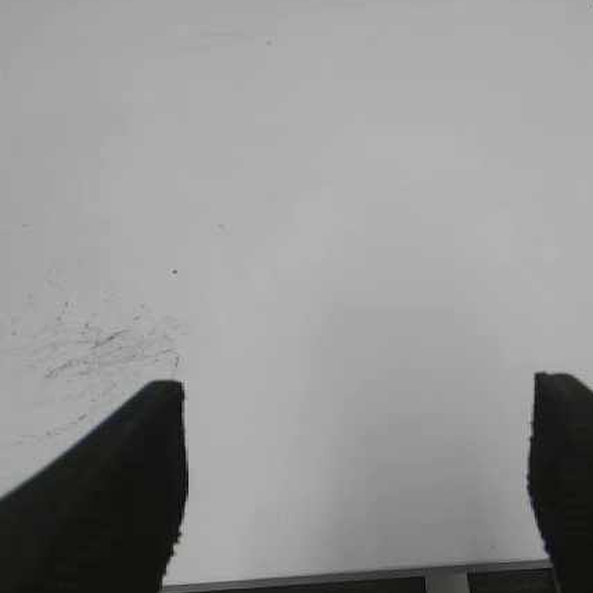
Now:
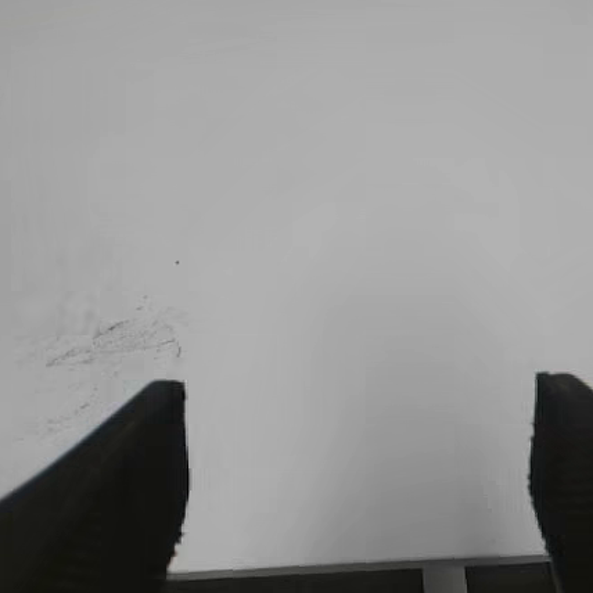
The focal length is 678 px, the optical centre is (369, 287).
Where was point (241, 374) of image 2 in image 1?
[239, 383]
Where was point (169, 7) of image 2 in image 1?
[164, 20]
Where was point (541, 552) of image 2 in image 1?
[541, 556]
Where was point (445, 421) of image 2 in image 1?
[444, 427]
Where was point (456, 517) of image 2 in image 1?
[456, 522]
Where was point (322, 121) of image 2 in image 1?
[317, 130]
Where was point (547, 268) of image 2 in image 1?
[544, 272]
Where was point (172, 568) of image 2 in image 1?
[172, 578]
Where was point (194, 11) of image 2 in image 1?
[189, 24]
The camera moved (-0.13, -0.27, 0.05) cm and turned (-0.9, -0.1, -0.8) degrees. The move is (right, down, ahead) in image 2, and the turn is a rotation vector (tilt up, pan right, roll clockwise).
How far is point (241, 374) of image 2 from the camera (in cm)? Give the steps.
Match in image 1: (239, 383)
Lens distortion: small
With the camera's turn undone = (239, 383) rotated by (0.9, 0.1, 0.8) degrees = (239, 370)
Disparity in y = 370 - 374 = -4 px, too small to triangulate
Depth ≈ 38.4 cm
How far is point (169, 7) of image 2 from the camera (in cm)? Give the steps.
Match in image 1: (164, 20)
Lens distortion: small
With the camera's turn undone = (164, 20) rotated by (0.9, 0.1, 0.8) degrees = (168, 5)
Disparity in y = 5 - 7 = -2 px, too small to triangulate
Depth ≈ 58.1 cm
